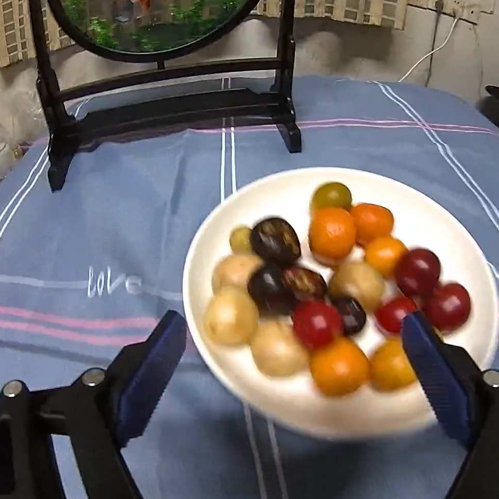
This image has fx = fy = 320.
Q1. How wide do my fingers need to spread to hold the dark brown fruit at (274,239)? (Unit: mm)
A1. Approximately 43 millimetres.

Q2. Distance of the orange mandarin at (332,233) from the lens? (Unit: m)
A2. 0.247 metres, roughly.

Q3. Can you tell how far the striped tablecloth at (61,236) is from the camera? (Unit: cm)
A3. I'd say 27.5 centimetres.

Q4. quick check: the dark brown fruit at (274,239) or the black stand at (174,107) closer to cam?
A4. That would be the dark brown fruit.

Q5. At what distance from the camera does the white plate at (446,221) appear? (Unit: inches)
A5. Around 11.2 inches.

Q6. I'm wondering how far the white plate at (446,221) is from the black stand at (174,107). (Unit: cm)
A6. It's about 37.2 centimetres.

